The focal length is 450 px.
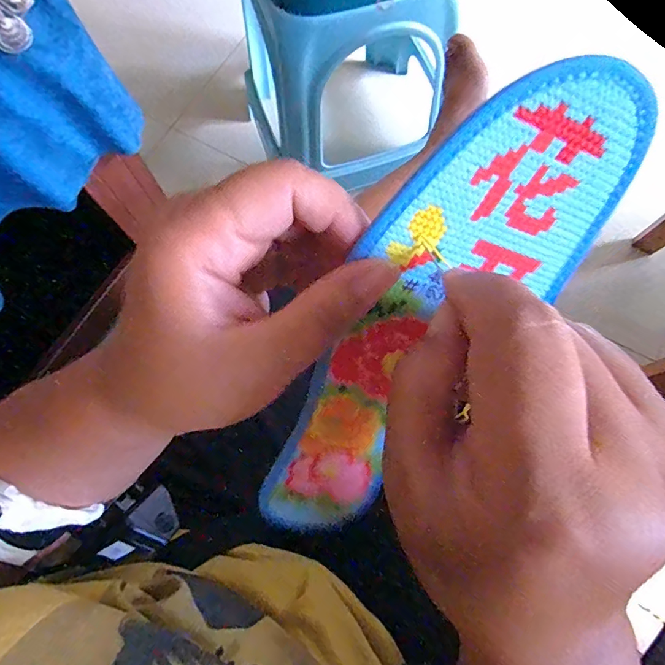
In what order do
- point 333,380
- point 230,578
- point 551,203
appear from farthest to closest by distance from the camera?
point 230,578 → point 333,380 → point 551,203

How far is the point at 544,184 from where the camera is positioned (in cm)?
13.7

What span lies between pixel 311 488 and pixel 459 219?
0.16 meters

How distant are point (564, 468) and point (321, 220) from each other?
9.6cm

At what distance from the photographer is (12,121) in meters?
0.53

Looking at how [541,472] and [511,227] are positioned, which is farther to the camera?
[511,227]

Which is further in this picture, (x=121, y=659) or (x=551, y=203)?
(x=121, y=659)

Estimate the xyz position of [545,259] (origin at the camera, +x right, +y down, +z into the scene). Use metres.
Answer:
(0.075, -0.026, 0.158)

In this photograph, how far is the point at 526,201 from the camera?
0.461 feet

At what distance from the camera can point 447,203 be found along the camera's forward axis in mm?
138

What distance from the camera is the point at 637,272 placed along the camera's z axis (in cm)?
92.6

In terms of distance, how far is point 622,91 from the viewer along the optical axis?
119 mm

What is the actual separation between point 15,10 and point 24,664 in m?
0.57

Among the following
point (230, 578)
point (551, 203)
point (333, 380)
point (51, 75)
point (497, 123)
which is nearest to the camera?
point (497, 123)

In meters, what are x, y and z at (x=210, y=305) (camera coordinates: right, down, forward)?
(-0.038, -0.008, 0.140)

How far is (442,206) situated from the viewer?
13.9cm

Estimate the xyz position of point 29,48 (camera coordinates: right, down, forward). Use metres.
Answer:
(-0.330, -0.310, 0.489)

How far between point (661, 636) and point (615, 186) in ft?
1.52

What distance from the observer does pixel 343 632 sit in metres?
0.31

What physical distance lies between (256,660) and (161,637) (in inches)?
2.60

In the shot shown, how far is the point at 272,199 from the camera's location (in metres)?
0.13

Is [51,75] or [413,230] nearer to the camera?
[413,230]

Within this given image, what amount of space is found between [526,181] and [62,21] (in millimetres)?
609
